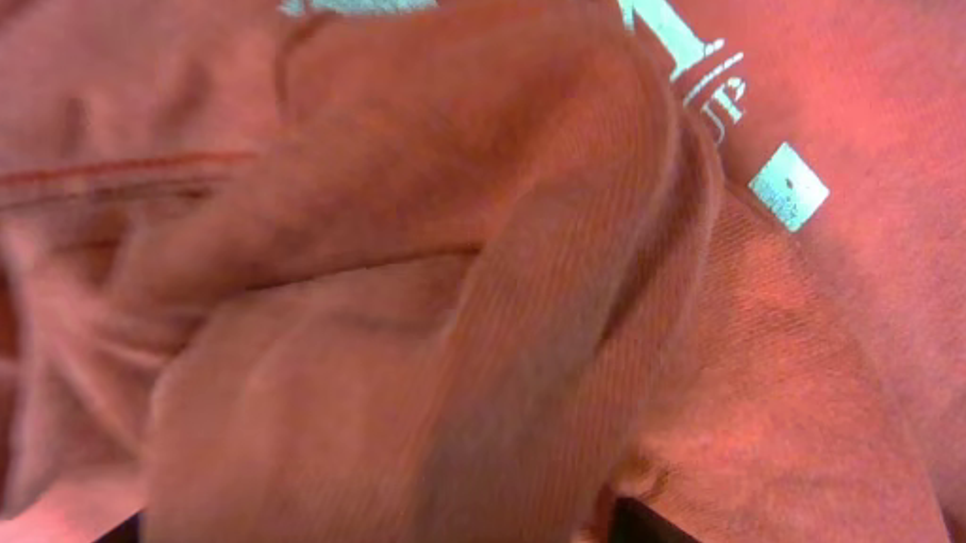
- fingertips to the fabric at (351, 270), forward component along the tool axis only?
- 18 millimeters
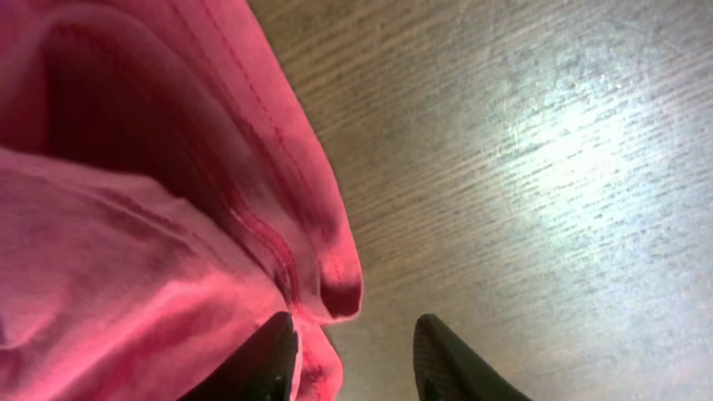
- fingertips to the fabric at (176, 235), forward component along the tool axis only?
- 21 millimeters
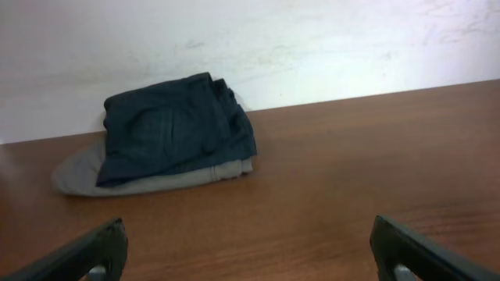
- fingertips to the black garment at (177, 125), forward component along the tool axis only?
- 338 millimeters
